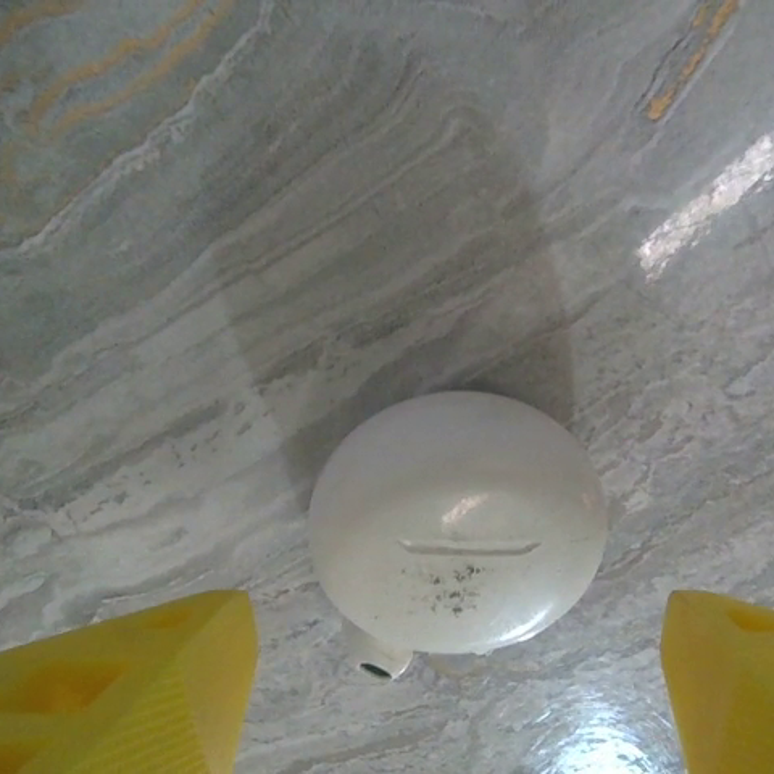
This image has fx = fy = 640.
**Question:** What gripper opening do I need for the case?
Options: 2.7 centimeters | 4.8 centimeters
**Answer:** 4.8 centimeters

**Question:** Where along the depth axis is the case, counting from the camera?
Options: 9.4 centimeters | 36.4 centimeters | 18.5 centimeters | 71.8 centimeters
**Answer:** 9.4 centimeters

